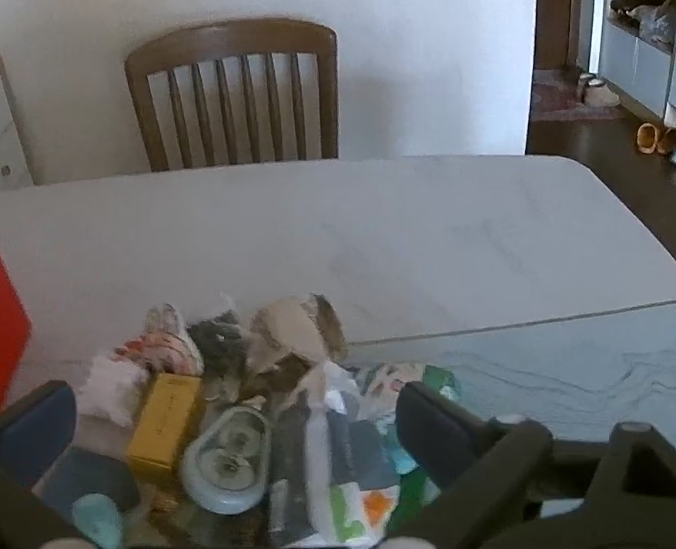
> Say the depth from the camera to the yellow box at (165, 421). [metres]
about 0.339 m
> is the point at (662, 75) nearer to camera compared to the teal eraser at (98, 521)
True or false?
false
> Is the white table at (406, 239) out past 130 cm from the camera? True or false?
false
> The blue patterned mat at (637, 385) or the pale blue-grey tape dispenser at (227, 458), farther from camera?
the blue patterned mat
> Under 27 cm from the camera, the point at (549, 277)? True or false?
false
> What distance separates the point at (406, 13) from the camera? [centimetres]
about 120.8 cm
